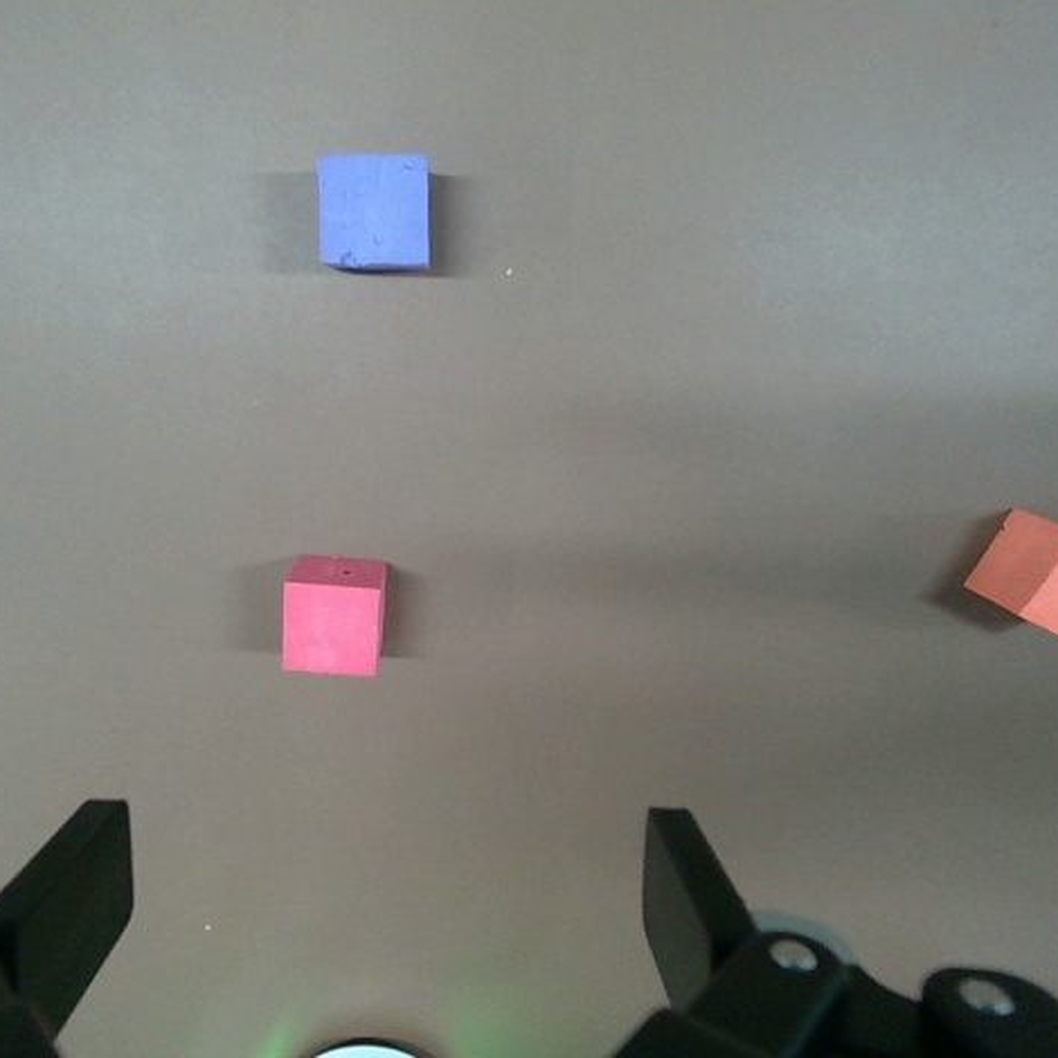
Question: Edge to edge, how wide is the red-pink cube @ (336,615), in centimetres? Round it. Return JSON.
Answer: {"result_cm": 6}

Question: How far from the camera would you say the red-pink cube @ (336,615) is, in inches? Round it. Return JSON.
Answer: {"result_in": 22}

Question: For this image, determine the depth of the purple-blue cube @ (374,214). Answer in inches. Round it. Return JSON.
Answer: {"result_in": 19}

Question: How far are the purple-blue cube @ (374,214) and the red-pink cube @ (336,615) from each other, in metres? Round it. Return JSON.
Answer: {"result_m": 0.24}

